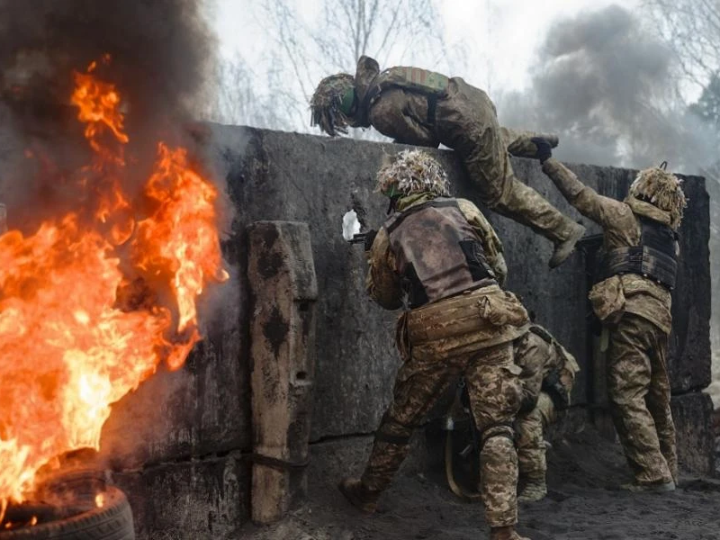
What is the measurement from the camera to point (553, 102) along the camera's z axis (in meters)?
20.1

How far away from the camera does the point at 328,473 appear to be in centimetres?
570

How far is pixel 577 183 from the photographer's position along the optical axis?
6.99 metres

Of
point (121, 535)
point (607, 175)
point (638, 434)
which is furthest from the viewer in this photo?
point (607, 175)

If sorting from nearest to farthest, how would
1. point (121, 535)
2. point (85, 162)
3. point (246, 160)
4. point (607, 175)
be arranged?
point (121, 535) < point (85, 162) < point (246, 160) < point (607, 175)

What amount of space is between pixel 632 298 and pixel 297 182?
2.96 m

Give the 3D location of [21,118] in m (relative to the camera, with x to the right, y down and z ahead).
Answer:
(-1.72, -0.77, 4.42)

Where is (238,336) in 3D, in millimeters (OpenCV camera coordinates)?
(-737, 400, 5238)

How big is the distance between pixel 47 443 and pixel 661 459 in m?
4.79

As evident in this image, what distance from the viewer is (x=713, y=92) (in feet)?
75.0

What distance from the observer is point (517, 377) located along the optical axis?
5.05 metres

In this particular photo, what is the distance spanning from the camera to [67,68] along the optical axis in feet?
14.7

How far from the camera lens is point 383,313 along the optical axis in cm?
614

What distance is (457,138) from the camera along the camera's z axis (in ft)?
21.9

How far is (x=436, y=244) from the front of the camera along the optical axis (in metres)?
5.14

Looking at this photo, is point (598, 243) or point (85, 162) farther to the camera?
point (598, 243)

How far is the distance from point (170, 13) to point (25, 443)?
2548 mm

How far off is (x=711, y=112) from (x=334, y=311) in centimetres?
2564

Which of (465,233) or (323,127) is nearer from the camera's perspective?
(465,233)

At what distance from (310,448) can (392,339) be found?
3.37 ft

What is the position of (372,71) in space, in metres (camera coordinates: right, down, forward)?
(0.10, -1.56, 6.80)

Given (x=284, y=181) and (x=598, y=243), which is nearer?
(x=284, y=181)

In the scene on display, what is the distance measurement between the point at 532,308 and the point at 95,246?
4093 mm
